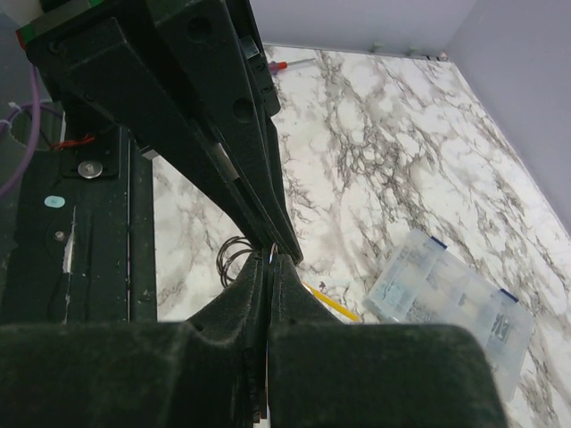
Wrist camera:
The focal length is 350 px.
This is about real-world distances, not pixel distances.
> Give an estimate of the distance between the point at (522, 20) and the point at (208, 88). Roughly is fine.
They're about 84 cm apart.
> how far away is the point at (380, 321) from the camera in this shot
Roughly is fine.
46 cm, roughly.
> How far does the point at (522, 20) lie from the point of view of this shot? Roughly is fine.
Somewhere near 70 cm.
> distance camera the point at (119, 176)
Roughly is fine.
The depth is 48 cm.
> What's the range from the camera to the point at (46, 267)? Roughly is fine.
Roughly 40 cm.
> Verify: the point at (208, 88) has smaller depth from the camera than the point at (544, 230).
yes
